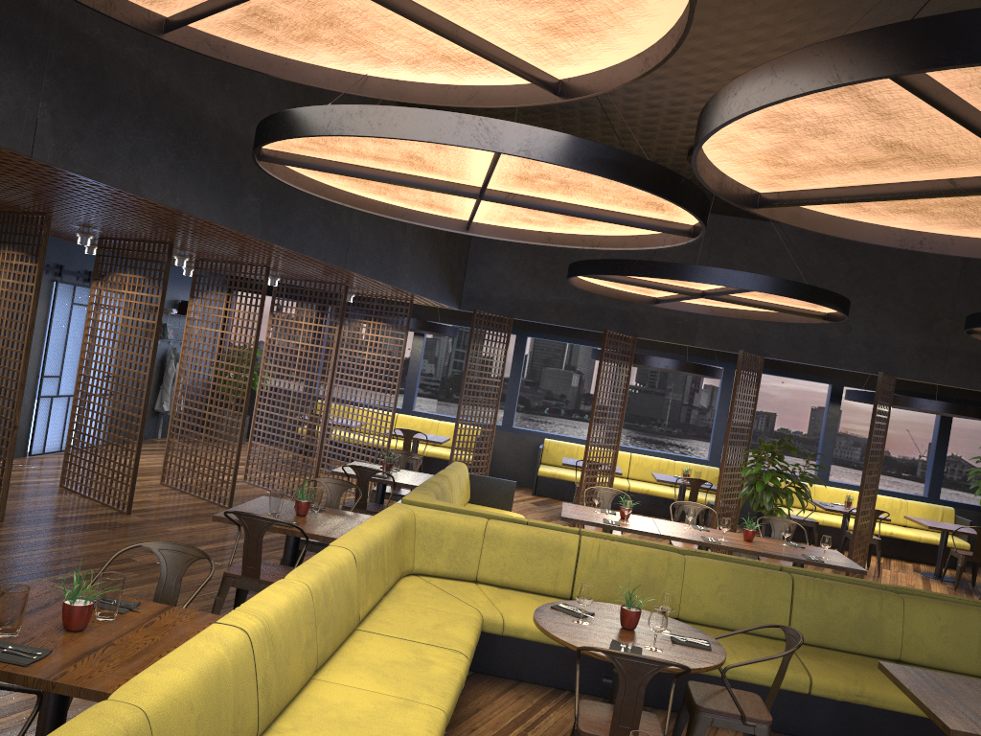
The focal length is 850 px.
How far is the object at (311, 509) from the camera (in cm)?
629.1
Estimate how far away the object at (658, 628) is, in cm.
422.0
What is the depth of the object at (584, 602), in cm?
447.9
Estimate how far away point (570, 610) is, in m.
4.644
